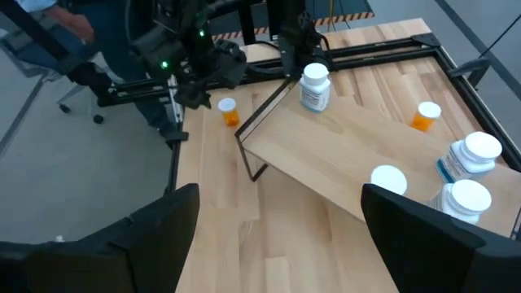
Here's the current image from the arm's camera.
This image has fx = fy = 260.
To focus on the white-capped bottle located at (x=464, y=198) instead of the orange-bodied bottle located at (x=226, y=105), should a photographer set the lens nearer or farther? Answer in JSON. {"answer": "nearer"}
If a fog effect that thickens with distance were added to this image, which of the orange-bodied bottle located at (x=226, y=105) or the white-capped bottle located at (x=464, y=198) would look more washed out? Answer in JSON. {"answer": "the orange-bodied bottle"}
If the white-capped bottle located at (x=464, y=198) stays put and the orange-bodied bottle located at (x=226, y=105) is nudged so they touch, which way is the orange-bodied bottle located at (x=226, y=105) nudged, right or left, as the camera sees it? Answer in JSON. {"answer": "right"}
After mirroring the image horizontally, which of the two has the smaller x coordinate, the white-capped bottle located at (x=464, y=198) or the orange-bodied bottle located at (x=226, y=105)? Answer in JSON. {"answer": "the white-capped bottle"}
If you slide a sheet of paper down over the printed photo from its top edge, which of the orange-bodied bottle located at (x=226, y=105) or the white bottle located at (x=467, y=163) gets hidden first? Answer in JSON. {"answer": "the orange-bodied bottle"}
